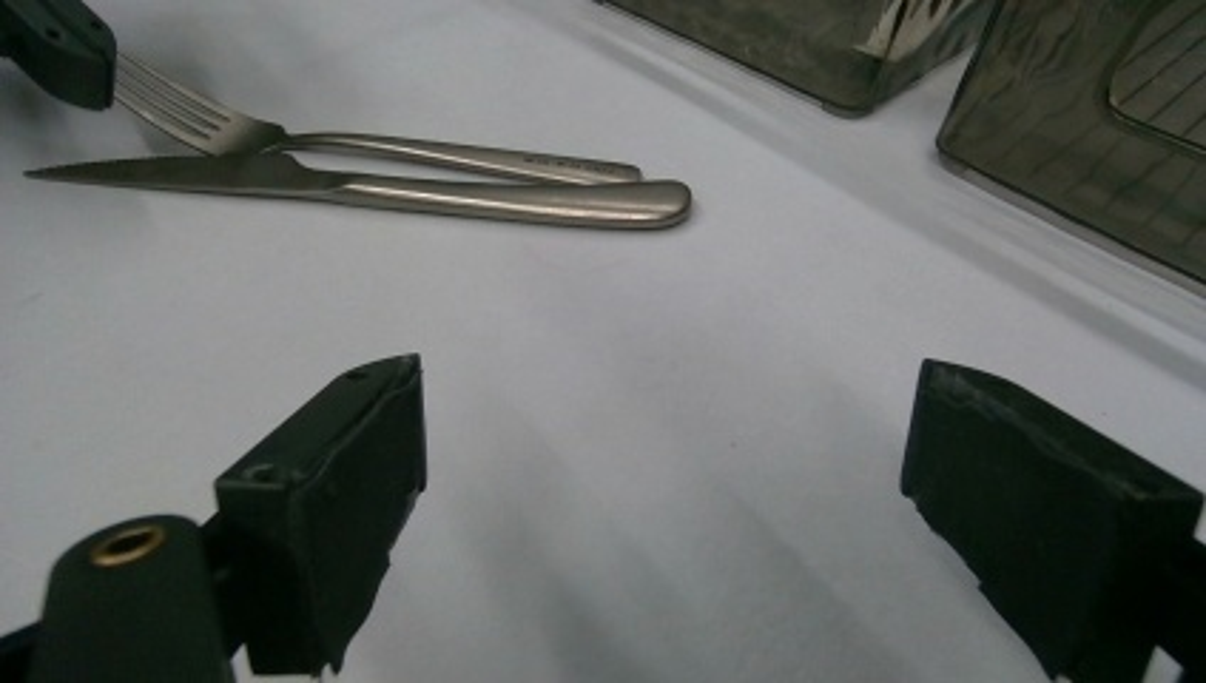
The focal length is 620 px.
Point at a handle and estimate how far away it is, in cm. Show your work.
Location: (621, 206)
Edge pixels: (317, 197), (689, 207)
Apparent size = √((689 - 317)² + (207 - 197)²) = 372 px
True size ≈ 11.8 cm
Distance from the camera = focal length · true size / apparent size = 620 · 11.8 / 372 = 19.7 cm
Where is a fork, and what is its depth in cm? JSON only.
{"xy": [214, 129], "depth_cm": 22.5}
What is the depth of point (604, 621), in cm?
11.5
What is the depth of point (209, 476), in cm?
13.9
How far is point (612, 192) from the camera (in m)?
0.185
